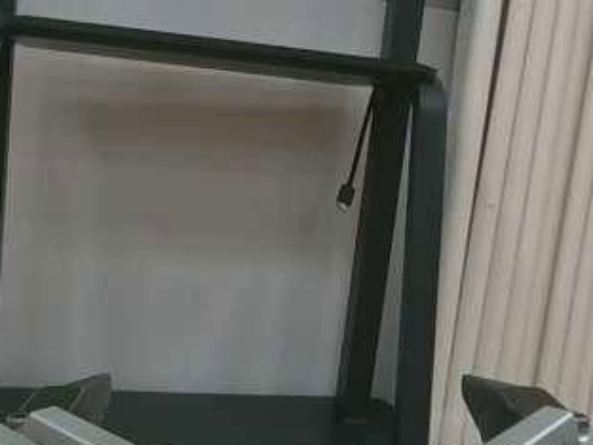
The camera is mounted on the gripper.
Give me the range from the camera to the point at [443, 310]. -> 1055 millimetres.
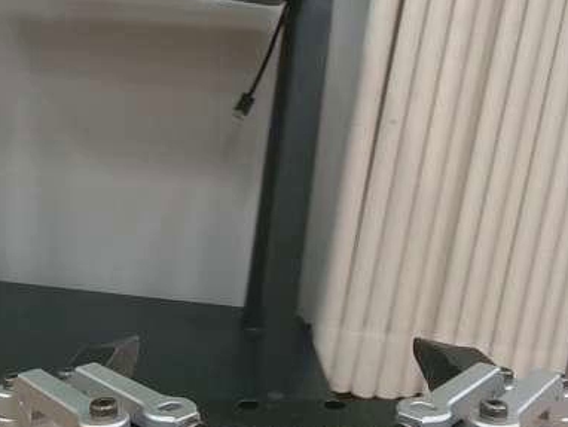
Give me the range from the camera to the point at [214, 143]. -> 933 millimetres.
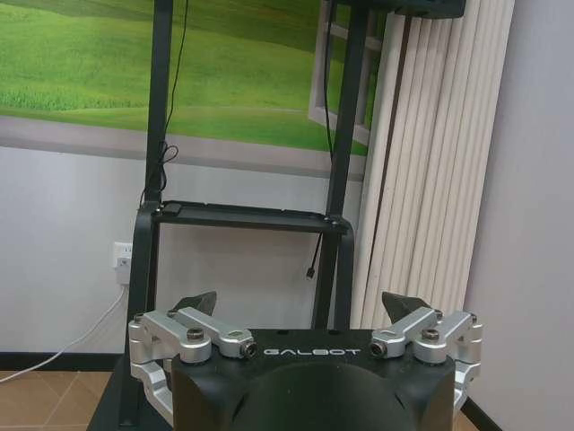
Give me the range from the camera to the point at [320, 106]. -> 1099 millimetres.
